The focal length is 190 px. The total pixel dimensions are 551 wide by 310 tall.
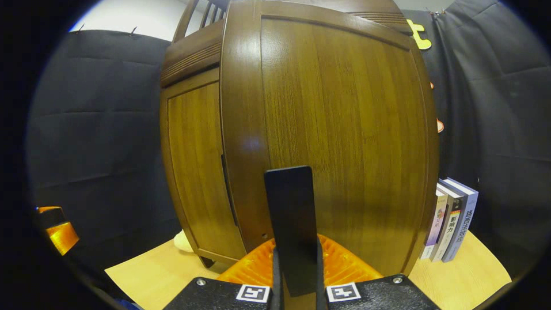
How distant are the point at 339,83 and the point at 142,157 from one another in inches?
42.44

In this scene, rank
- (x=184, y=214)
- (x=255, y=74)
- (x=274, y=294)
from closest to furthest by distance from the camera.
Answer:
(x=274, y=294)
(x=255, y=74)
(x=184, y=214)

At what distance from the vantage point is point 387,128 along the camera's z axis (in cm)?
18.5

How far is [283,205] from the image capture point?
0.391 feet

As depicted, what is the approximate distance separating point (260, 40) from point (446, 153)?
0.88 m

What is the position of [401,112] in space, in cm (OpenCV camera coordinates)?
(15.3, -6.1, 18.3)

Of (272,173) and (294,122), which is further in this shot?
(294,122)

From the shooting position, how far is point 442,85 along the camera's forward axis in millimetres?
519

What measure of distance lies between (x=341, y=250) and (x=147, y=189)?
1.15m

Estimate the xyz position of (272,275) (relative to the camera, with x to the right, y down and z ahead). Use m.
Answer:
(-0.005, 0.078, 0.085)

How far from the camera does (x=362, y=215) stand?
196 mm

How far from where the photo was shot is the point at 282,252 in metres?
0.12

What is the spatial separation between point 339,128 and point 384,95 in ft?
0.25

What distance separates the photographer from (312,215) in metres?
0.12

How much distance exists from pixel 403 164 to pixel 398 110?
0.08 meters

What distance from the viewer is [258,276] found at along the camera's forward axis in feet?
0.27

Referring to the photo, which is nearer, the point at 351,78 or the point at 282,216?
the point at 282,216

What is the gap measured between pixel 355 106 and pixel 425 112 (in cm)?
11.8

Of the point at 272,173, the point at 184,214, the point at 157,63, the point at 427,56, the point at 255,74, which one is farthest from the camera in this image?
the point at 157,63

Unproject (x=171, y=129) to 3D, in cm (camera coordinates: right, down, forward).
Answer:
(-21.5, -5.8, 33.5)

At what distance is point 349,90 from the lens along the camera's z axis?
0.17 m

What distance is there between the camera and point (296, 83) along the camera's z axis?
0.539ft

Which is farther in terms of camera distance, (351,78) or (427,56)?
(427,56)
